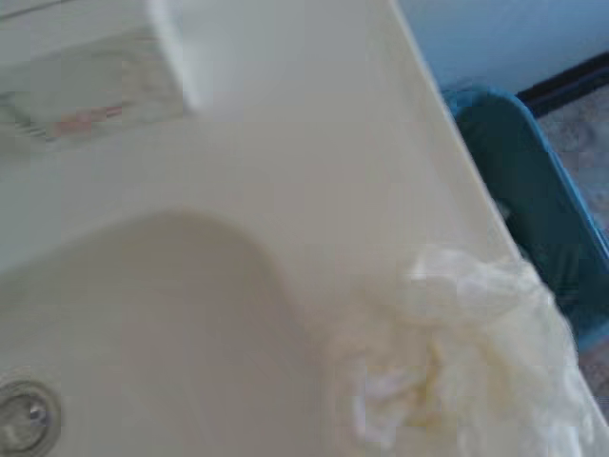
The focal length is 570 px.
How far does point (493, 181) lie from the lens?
0.902 meters
